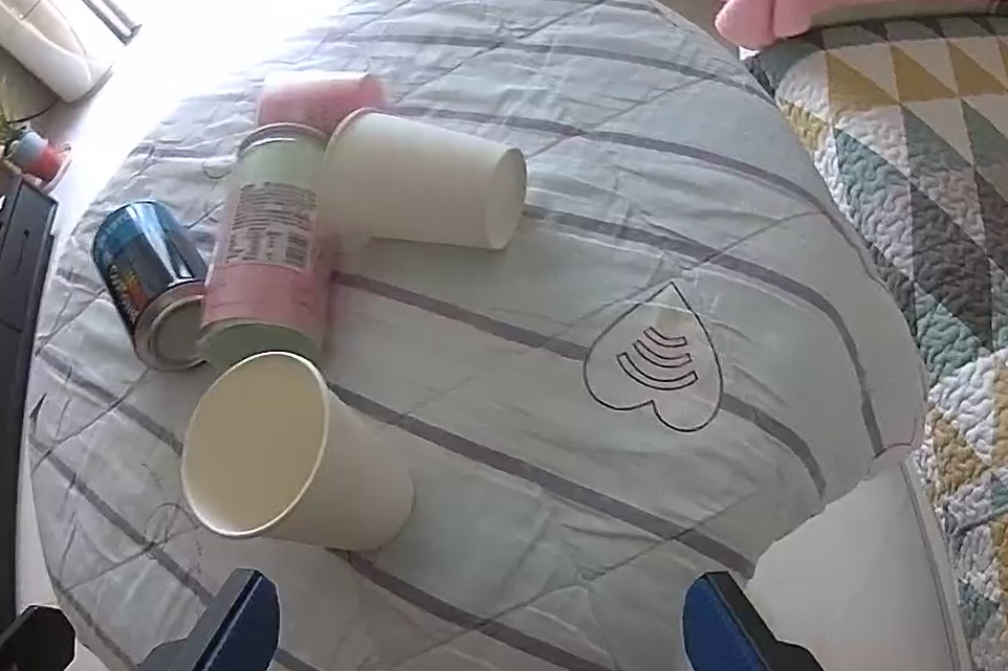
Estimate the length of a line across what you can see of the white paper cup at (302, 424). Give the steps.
Real size ~ 6.5 cm
Opposite edges: (291, 541), (309, 361)
Size in pixels = sqrt((309 - 291)**2 + (541 - 361)**2) = 181 px
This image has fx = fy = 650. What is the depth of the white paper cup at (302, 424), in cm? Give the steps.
Depth = focal length * real size / size in pixels = 650 * 6.5 / 181 = 23.3 cm
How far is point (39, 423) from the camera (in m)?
0.403
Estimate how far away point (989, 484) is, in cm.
50.2
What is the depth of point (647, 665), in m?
0.247
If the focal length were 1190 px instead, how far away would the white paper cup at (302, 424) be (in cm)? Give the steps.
Depth = focal length * real size / size in pixels = 1190 * 6.5 / 181 = 42.7 cm
